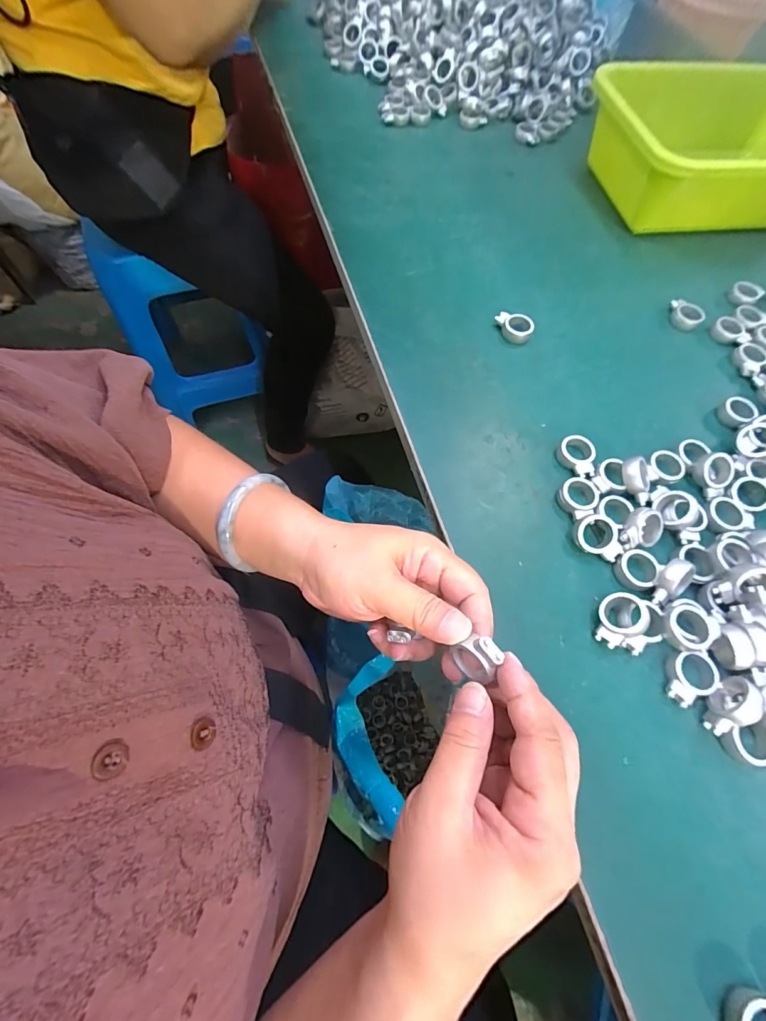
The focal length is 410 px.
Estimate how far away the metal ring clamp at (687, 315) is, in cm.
37.5
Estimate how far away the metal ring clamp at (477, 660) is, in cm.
20.2
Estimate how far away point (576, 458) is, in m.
0.294
